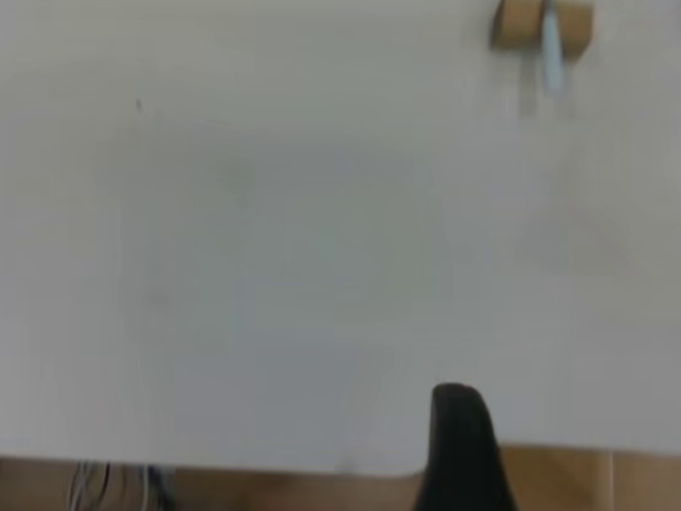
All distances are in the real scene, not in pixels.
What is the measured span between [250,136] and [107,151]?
0.308 feet

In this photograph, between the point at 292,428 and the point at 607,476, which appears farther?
the point at 607,476

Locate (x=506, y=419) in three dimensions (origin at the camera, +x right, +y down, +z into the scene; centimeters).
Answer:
(10.2, 10.1, 46.7)

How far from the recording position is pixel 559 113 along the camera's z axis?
1.712 ft

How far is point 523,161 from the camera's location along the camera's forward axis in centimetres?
51.2

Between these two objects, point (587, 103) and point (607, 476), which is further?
point (607, 476)

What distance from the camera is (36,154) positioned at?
0.50 m

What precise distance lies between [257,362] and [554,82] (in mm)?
260

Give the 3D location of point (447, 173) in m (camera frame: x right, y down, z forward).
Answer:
(0.072, -0.055, 0.508)

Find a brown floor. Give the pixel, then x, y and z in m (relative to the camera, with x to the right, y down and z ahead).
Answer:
(633, 506), at (0.495, 0.426, 1.295)

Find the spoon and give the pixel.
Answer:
(549, 45)

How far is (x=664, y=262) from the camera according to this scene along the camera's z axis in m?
0.50

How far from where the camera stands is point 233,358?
471mm

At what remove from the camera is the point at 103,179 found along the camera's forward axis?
1.637 feet

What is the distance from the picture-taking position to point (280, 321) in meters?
0.48

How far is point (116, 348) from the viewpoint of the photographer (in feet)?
1.54

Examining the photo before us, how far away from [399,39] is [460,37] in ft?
0.14

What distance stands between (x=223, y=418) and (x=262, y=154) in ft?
0.57
